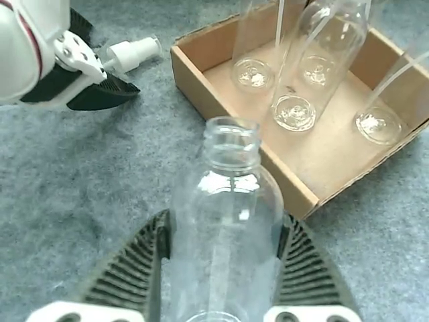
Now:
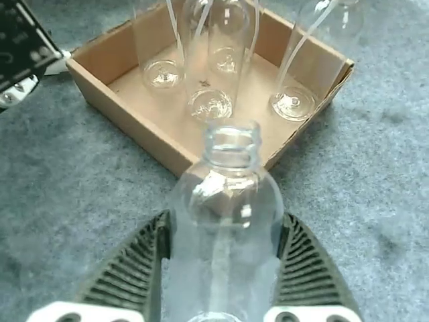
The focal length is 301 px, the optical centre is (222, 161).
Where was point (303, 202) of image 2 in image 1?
[375, 228]
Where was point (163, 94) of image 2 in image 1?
[249, 93]
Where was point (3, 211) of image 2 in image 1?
[91, 176]
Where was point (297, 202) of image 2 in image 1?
[368, 226]
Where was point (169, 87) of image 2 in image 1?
[255, 86]
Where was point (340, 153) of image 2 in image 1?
[420, 186]
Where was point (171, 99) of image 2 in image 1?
[256, 99]
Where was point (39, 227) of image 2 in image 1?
[121, 198]
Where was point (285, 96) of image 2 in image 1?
[370, 116]
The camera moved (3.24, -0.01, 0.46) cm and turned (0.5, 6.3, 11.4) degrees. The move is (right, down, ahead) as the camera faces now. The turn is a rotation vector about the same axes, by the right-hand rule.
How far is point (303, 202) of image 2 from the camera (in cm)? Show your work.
Match in image 1: (375, 228)
Lens distortion: small
Without the rotation = (375, 228) rotated by (-0.5, -6.3, -11.4) degrees = (346, 200)
Shift in x = 346 − 303 = 43 px
Pixels from centre = 346 − 222 = 124 px
Depth = (focal length × move right − pixels from centre × move ahead) / shift = (301 × 3.24 − 124 × 0.46) / 43 = (975.24 − 57.04) / 43 = 918.2 / 43 = 21.4 cm
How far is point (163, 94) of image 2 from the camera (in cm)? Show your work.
Match in image 1: (249, 93)
Lens distortion: small
Without the rotation = (249, 93) rotated by (-0.5, -6.3, -11.4) degrees = (202, 95)
Shift in x = 202 − 163 = 39 px
Pixels from centre = 202 − 222 = -20 px
Depth = (focal length × move right − pixels from centre × move ahead) / shift = (301 × 3.24 − (-20) × 0.46) / 39 = (975.24 − (-9.2)) / 39 = 984.44 / 39 = 25.2 cm
